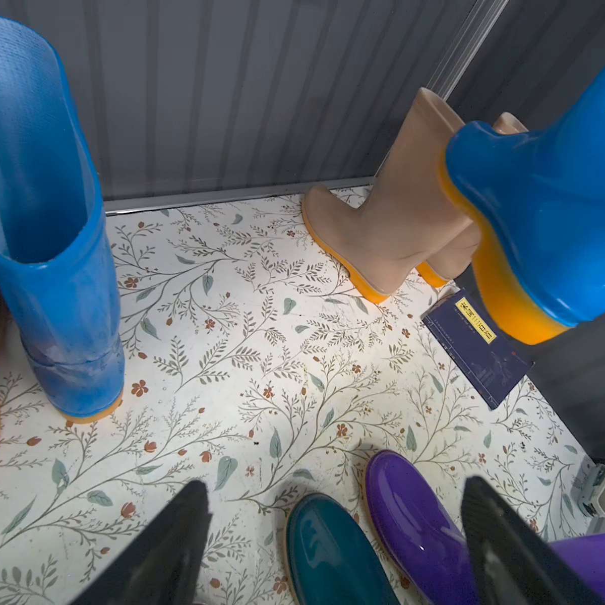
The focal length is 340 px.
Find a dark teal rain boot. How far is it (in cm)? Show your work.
Location: (335, 568)
Edge pixels: (290, 579), (369, 542)
Size in the image = sqrt((369 - 290)^2 + (579 - 542)^2) = 87 px
True size: about 8.2 cm
Depth = focal length * true size / size in the image = 340 * 8.2 / 87 = 32.0 cm
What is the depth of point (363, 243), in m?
0.542
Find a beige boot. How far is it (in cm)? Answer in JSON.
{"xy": [385, 236], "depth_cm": 50.7}
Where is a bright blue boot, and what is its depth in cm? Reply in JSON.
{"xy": [76, 324], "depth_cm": 17.9}
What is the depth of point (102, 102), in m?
0.396
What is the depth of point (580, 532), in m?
0.512
